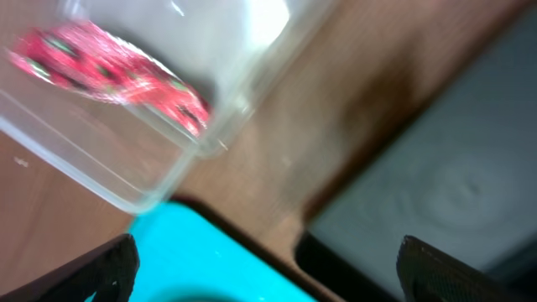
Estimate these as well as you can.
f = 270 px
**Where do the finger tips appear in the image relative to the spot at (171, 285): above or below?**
above

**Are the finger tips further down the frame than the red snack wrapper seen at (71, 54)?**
yes

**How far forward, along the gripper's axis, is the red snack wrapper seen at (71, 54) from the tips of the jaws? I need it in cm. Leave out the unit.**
13.6

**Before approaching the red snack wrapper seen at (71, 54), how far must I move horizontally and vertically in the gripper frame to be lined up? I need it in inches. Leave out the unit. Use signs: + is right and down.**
[-5.6, -2.1]

